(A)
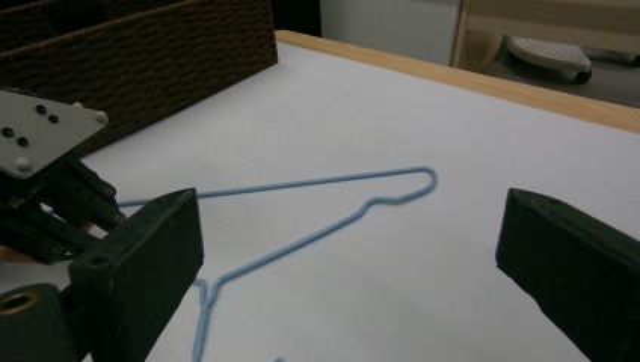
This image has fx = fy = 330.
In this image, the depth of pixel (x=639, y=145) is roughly 30.7 centimeters.
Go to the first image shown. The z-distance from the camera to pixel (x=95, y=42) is 34.7 centimeters.
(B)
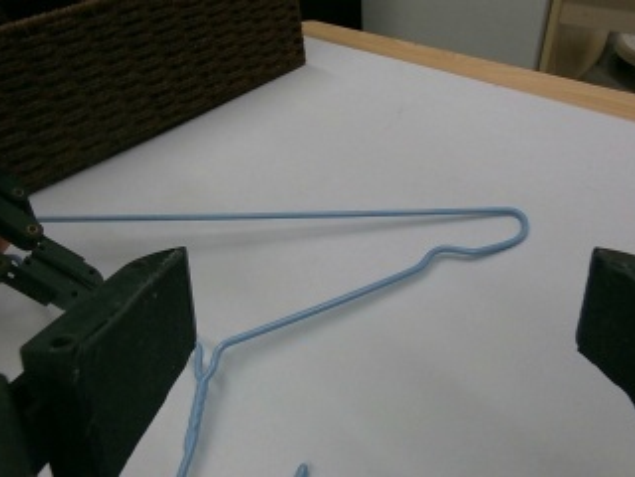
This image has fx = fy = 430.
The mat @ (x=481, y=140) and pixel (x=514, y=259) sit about 13.7 centimeters from each other.
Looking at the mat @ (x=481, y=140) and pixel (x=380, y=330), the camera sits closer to pixel (x=380, y=330).
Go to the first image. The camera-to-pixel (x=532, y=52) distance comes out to 153.4 centimeters.
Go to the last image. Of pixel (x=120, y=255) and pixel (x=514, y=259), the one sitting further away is pixel (x=120, y=255).
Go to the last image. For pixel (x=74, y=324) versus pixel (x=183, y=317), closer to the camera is pixel (x=74, y=324).
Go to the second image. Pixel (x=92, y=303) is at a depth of 7.2 centimeters.
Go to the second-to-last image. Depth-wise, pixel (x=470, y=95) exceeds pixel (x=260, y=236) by 13.1 centimeters.
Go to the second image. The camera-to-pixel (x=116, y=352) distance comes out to 6.8 centimeters.
